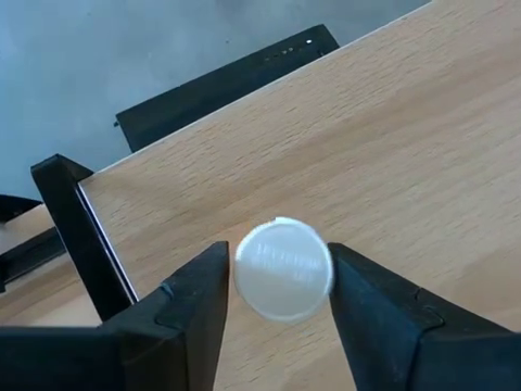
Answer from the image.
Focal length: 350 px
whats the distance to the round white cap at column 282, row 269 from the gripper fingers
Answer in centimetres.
1.6 cm
